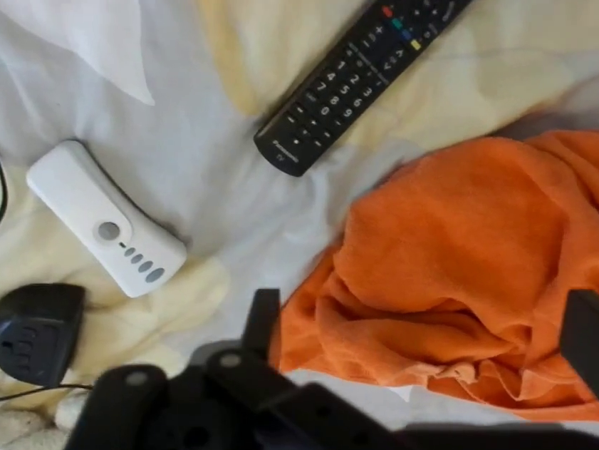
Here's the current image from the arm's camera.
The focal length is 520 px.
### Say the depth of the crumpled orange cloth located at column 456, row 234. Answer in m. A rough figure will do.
0.41 m

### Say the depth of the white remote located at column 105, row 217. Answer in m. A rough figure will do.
0.40 m

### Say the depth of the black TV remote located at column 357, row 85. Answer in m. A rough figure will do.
0.39 m

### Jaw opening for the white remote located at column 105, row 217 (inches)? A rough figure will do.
2 in

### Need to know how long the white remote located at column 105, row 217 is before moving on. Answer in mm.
131 mm

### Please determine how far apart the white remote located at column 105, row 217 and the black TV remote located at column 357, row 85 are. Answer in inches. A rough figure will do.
8 in

